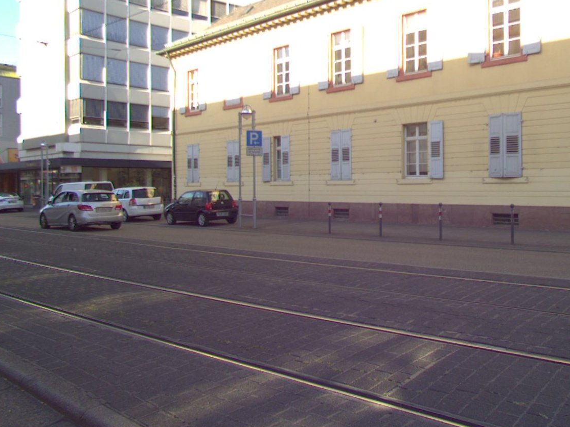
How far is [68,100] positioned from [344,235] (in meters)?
31.5

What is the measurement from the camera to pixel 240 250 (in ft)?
43.3

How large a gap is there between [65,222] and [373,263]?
14.7 m

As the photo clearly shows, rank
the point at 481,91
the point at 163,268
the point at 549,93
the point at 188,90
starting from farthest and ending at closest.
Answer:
the point at 188,90, the point at 481,91, the point at 549,93, the point at 163,268

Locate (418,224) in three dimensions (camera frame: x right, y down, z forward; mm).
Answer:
(4879, 419, 18155)

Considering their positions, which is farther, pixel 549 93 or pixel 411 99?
pixel 411 99

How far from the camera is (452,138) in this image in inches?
672

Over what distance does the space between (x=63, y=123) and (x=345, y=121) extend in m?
27.4

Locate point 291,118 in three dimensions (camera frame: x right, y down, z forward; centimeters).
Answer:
(33, -410, 2267)

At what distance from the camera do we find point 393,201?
18.9 meters

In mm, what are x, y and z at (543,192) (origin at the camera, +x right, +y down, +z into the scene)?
(7968, -597, 14927)

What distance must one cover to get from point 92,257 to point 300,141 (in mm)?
12614

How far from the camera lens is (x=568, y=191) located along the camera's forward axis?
47.1 ft

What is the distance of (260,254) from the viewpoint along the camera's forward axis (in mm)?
11183

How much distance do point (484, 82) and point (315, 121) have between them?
304 inches

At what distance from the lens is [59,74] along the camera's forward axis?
1595 inches

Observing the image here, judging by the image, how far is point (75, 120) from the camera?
39967mm

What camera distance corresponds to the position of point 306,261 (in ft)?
33.2

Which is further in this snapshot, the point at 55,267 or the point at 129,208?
the point at 129,208

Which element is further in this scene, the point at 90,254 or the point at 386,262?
the point at 90,254

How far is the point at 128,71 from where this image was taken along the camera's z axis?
41.1 metres

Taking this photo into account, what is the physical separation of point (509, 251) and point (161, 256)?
25.7 feet

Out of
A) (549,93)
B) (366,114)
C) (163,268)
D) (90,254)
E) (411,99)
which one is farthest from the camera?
(366,114)
